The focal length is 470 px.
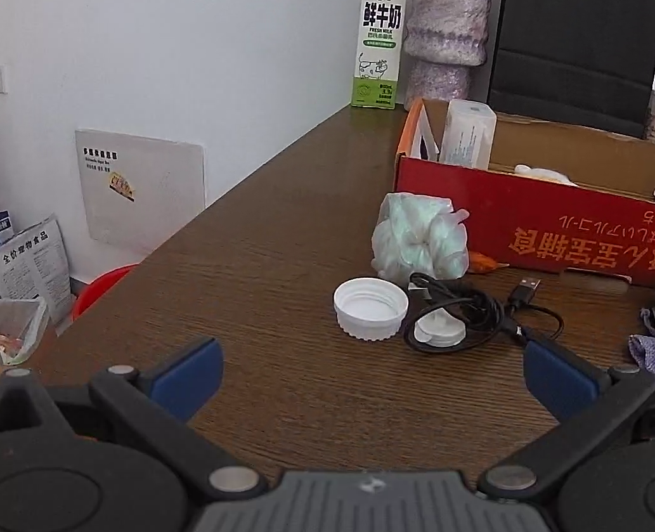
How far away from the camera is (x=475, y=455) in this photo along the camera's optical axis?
7.66 inches

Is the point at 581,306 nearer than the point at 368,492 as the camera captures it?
No

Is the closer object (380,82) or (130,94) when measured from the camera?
(380,82)

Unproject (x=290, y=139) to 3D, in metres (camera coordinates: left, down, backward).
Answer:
(0.077, -0.253, -0.936)

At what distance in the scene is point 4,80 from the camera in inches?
44.40

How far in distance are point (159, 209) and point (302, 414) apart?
1.029 metres

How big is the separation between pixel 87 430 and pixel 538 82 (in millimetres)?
724

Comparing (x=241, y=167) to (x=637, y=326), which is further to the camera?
(x=241, y=167)

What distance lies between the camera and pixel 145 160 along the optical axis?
107.8 centimetres

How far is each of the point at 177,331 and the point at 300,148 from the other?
336mm

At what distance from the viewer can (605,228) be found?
29.3 cm

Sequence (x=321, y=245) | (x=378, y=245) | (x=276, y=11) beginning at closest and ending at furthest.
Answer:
(x=378, y=245)
(x=321, y=245)
(x=276, y=11)

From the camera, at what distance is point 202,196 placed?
3.527ft

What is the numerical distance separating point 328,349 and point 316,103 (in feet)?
2.364

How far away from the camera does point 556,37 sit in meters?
0.589

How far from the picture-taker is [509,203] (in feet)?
0.994

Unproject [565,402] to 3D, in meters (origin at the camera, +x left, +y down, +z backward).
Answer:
(-0.060, 0.036, -0.107)

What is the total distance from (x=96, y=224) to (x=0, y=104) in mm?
538

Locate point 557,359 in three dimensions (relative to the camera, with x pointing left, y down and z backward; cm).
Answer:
(-6.1, 2.6, -11.5)

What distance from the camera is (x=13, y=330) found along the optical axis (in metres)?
0.906

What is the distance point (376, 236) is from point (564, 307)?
13.7cm

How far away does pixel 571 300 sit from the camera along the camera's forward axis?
0.298 m

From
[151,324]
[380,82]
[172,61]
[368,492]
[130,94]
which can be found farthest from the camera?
[130,94]
